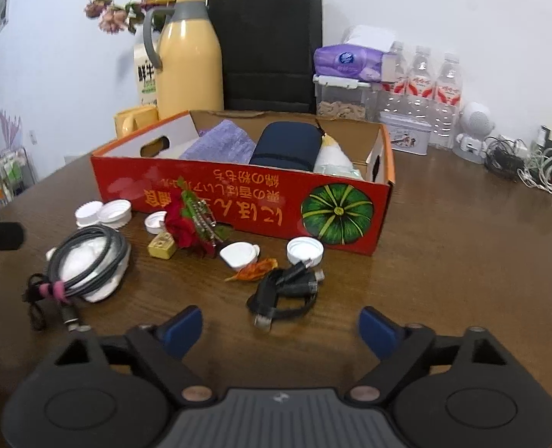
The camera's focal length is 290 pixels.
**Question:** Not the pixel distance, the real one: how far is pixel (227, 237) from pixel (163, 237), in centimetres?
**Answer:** Looks like 6.1 cm.

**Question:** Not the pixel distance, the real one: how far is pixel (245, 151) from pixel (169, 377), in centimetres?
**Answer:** Looks like 35.8 cm.

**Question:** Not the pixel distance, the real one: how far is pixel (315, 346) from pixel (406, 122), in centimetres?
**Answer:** Looks like 46.9 cm.

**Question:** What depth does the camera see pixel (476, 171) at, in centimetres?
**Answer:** 46.3 cm or so.

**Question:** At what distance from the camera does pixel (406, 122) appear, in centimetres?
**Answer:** Pixel (406, 122) sits about 47.8 cm away.

